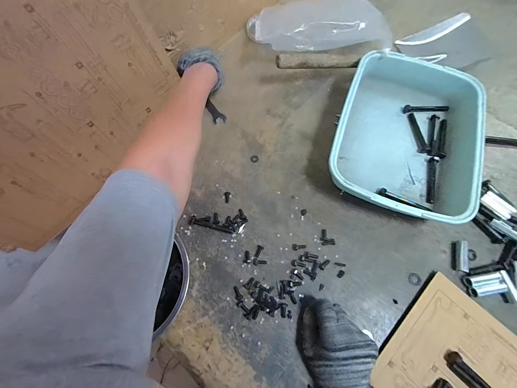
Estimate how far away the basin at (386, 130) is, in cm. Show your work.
Endpoints: (337, 120), (483, 161)
Actual span ~ 28.1 cm
Span in pixels = sqrt((483 - 337)**2 + (161 - 120)**2) = 152 px
Focal length ~ 230 px
Distance = focal length * actual span / span in pixels = 230 * 28.1 / 152 = 42.5 cm
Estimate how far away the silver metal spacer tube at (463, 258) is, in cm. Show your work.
Endpoints: (462, 240), (462, 272)
Actual span ~ 5.1 cm
Span in pixels = 272 - 240 = 32 px
Distance = focal length * actual span / span in pixels = 230 * 5.1 / 32 = 36.7 cm
